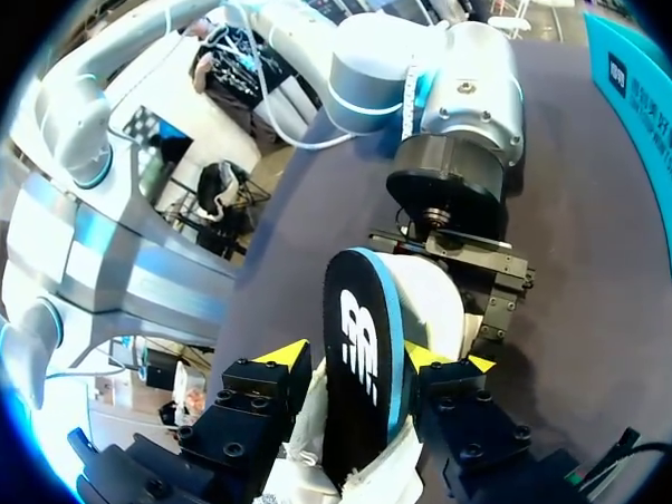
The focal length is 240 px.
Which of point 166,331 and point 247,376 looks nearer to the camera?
point 247,376

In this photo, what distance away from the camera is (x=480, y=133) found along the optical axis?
0.448 feet

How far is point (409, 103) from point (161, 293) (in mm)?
694

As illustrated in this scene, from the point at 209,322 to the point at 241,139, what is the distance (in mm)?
2846

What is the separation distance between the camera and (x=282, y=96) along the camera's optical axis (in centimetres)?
129.1

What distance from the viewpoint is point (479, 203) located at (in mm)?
100

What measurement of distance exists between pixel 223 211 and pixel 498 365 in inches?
84.77

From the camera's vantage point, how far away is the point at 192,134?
2.20 m

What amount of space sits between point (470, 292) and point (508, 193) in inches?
4.43

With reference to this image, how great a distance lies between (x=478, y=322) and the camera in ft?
0.49

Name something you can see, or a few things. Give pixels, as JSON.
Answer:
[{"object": "insole", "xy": [362, 372]}]

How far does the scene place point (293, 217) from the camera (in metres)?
0.39

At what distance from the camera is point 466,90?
0.434ft

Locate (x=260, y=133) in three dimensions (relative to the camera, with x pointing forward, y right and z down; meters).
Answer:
(2.679, -1.008, -1.544)

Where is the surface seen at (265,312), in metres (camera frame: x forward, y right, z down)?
(0.333, -0.107, 0.090)

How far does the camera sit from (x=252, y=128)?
2.68 meters

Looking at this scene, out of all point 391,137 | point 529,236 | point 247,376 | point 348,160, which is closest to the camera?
point 247,376

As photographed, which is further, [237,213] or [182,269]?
[237,213]
